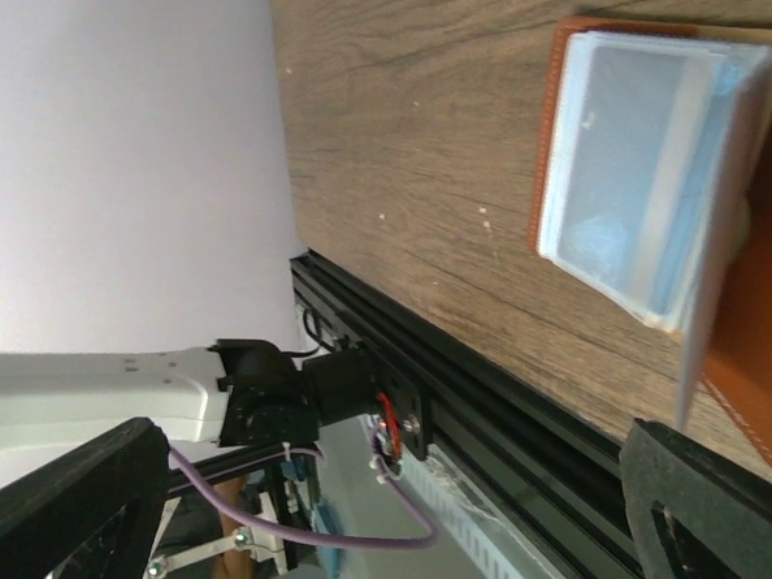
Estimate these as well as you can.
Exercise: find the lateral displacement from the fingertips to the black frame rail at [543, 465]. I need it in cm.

8.2 cm right

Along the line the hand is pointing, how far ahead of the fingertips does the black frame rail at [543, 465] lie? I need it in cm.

13.3 cm

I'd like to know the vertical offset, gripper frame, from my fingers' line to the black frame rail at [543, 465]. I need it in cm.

14.3 cm down

